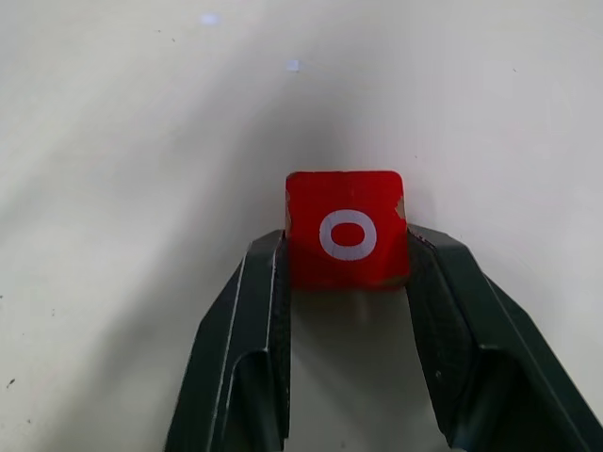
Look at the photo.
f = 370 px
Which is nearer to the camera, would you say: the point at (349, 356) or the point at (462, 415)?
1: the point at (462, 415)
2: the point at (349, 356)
1: the point at (462, 415)
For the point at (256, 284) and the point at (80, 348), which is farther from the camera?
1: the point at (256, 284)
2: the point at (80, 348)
2: the point at (80, 348)
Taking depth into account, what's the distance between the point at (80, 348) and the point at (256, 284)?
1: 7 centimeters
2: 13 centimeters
1: 7 centimeters
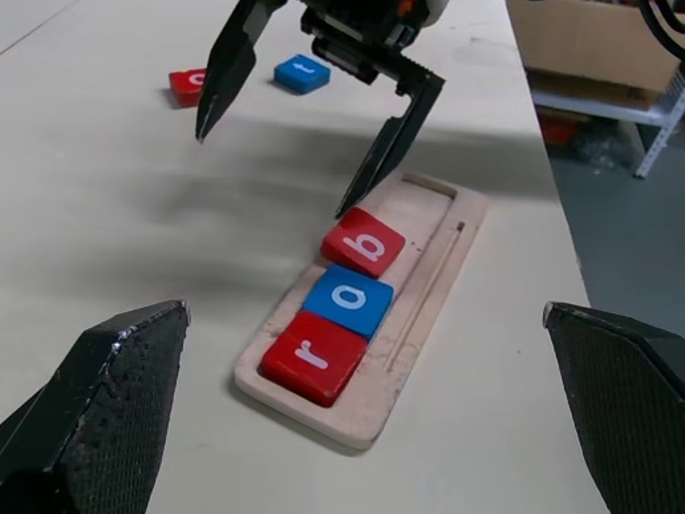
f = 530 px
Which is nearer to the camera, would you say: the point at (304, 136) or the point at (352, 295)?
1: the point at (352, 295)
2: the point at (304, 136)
1: the point at (352, 295)
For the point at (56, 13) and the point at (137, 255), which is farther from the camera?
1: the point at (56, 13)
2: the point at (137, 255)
1: the point at (56, 13)
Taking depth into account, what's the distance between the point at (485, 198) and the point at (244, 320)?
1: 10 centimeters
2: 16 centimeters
2: 16 centimeters
